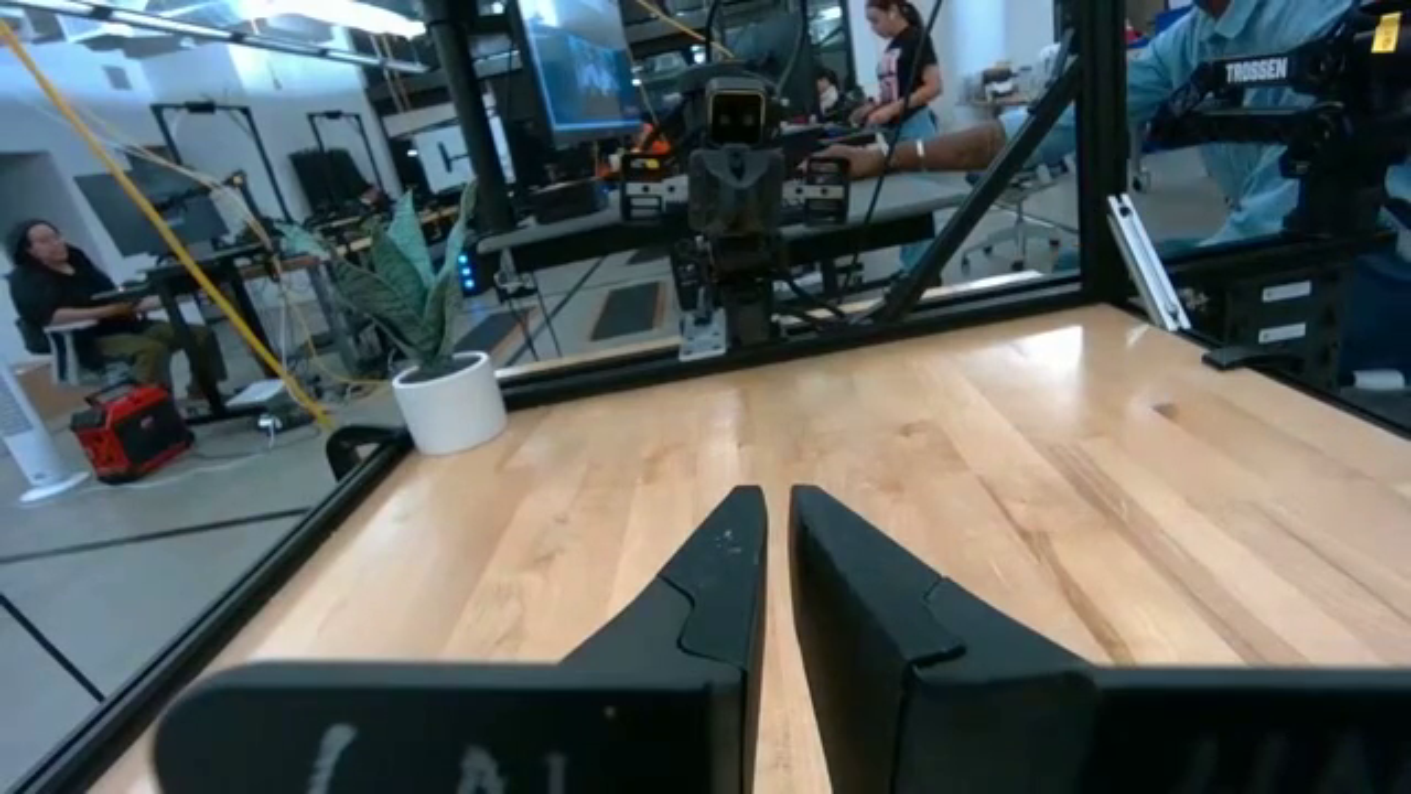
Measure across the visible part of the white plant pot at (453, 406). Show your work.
True span ≈ 9.4 cm
Opposite edges: (404, 419), (499, 390)
Span in pixels = √((499 - 404)² + (419 - 390)²) = 99 px
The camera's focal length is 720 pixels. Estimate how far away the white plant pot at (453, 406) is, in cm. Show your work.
Distance = focal length × true span / span in pixels = 720 × 9.4 / 99 = 68.4 cm
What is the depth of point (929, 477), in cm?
48.1
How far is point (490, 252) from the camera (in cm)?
119.8
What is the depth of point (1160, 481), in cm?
42.1
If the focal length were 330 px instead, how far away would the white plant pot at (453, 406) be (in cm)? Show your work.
Distance = focal length × true span / span in pixels = 330 × 9.4 / 99 = 31.3 cm
